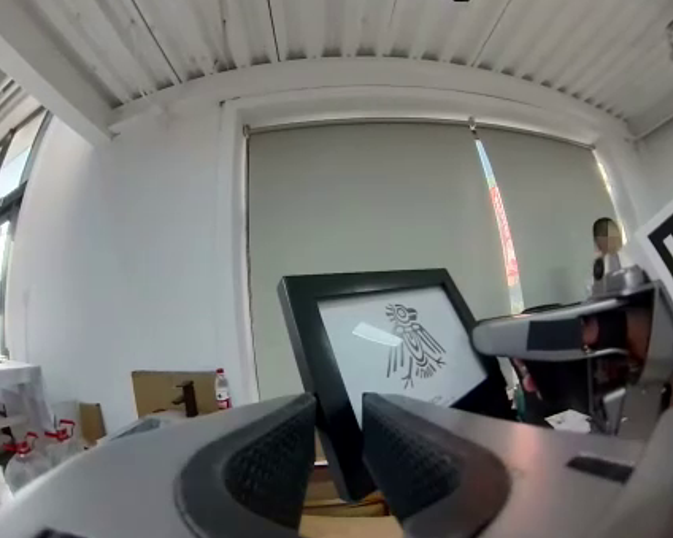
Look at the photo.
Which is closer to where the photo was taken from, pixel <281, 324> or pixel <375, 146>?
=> pixel <281, 324>
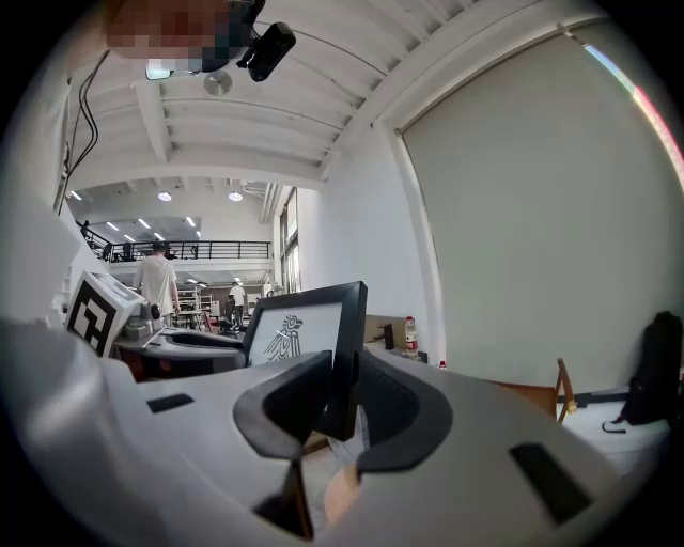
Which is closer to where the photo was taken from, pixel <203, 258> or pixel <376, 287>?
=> pixel <376, 287>
